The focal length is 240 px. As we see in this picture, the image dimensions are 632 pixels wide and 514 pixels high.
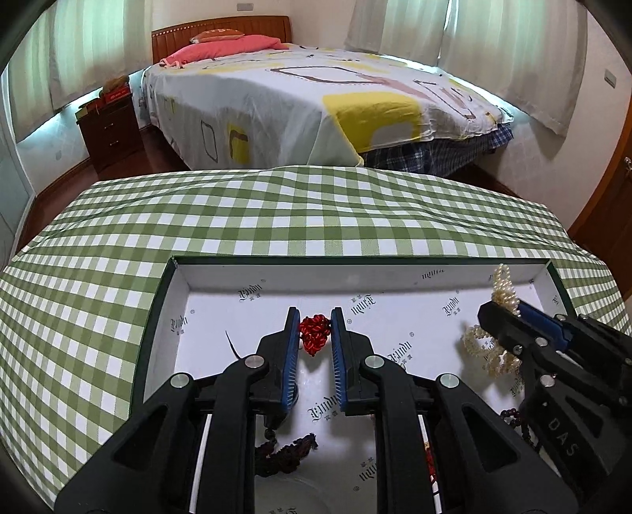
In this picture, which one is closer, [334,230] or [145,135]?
[334,230]

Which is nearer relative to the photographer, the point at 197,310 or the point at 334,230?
the point at 197,310

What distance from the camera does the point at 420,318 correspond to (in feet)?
0.521

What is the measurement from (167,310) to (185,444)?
0.333ft

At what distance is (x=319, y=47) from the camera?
1.610 m

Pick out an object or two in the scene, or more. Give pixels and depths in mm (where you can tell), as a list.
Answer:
- pearls (503, 284): 111 mm
- shallow white-lined box (205, 276): 152 mm
- nightstand (106, 130)
- bed (316, 99): 269 mm
- red knotted ornament (314, 336): 127 mm

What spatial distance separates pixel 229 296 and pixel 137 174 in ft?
5.123

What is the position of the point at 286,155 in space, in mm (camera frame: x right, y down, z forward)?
(-44, -145, 332)

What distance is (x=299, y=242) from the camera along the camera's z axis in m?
0.196

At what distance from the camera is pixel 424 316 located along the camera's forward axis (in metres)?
0.160

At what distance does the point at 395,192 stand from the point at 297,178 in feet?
0.395

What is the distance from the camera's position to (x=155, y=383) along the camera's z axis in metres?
0.101

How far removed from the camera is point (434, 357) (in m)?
0.141

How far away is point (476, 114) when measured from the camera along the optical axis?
68.3cm

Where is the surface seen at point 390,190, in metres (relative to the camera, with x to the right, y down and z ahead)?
(0.092, -0.080, 0.284)

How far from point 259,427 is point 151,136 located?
224.3 centimetres

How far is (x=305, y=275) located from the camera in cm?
15.4

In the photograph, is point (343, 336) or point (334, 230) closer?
point (343, 336)
